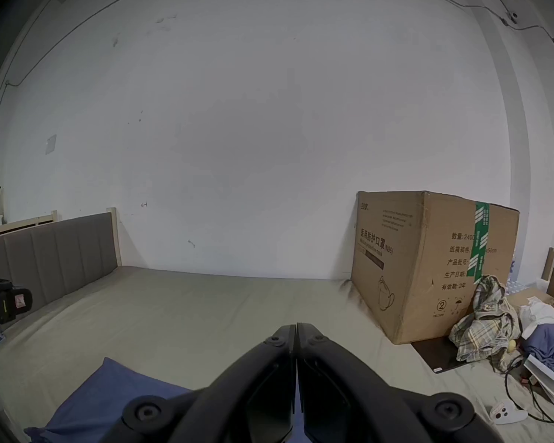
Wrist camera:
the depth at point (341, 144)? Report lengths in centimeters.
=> 103.9 centimeters
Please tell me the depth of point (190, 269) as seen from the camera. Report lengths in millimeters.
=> 1174 millimeters
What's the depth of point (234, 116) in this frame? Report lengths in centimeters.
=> 105.8 centimeters
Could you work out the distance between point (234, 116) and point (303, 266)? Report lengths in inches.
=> 35.8 inches
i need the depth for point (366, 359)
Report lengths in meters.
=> 0.480 meters
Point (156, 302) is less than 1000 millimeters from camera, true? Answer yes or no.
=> yes
